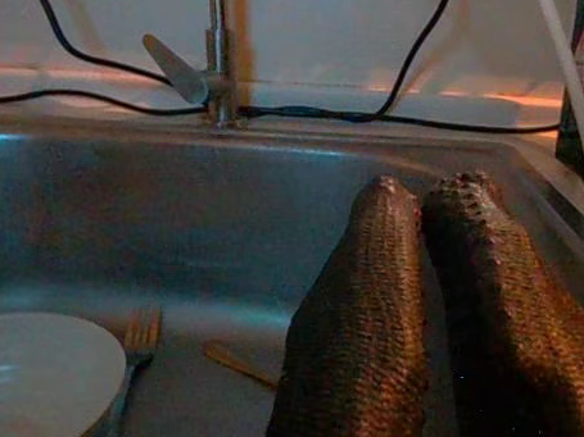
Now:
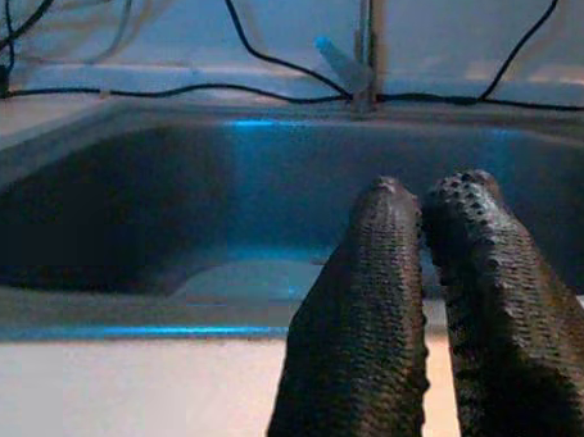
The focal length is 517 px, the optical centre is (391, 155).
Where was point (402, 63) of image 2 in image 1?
[278, 70]
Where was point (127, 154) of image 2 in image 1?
out of view
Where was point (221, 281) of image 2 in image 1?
out of view
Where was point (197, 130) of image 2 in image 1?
out of view
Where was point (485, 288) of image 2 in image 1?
on the gripper
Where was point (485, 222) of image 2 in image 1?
on the gripper
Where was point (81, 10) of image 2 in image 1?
out of view
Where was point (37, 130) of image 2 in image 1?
out of view
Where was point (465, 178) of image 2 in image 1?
on the gripper
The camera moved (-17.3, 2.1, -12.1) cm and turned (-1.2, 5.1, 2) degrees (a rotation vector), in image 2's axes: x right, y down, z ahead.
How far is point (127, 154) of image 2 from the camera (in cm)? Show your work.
Same point in image 1: out of view, so can't triangulate
Estimated depth ≈ 46.9 cm
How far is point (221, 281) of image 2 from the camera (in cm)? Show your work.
Same point in image 1: out of view, so can't triangulate
Estimated depth ≈ 44.2 cm
